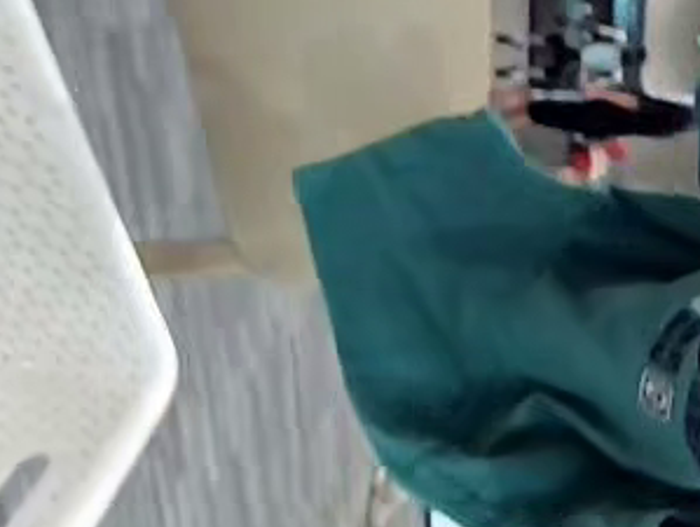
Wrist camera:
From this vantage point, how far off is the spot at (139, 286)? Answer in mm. roughly 451 millimeters
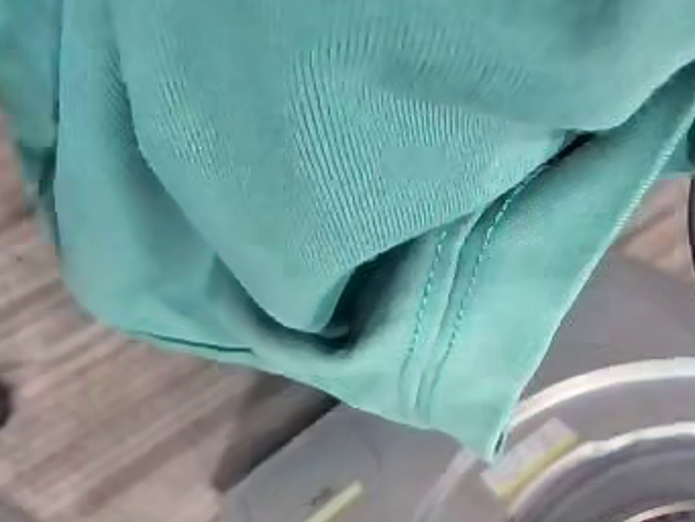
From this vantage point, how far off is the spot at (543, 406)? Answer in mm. roughly 549 millimeters
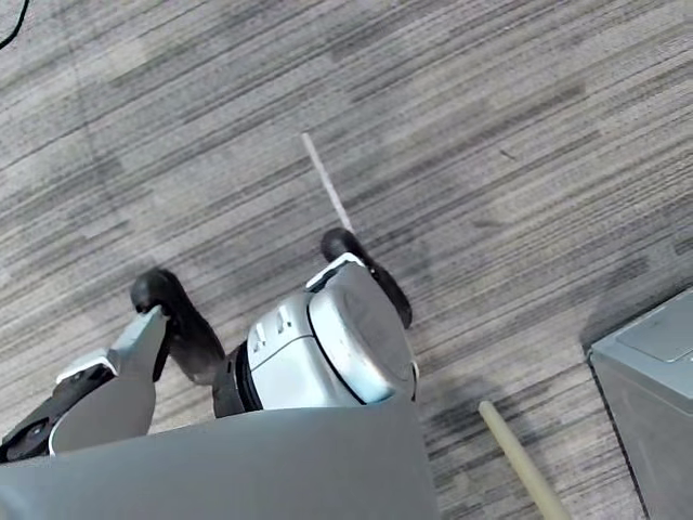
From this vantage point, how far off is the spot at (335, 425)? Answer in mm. roughly 68 millimeters
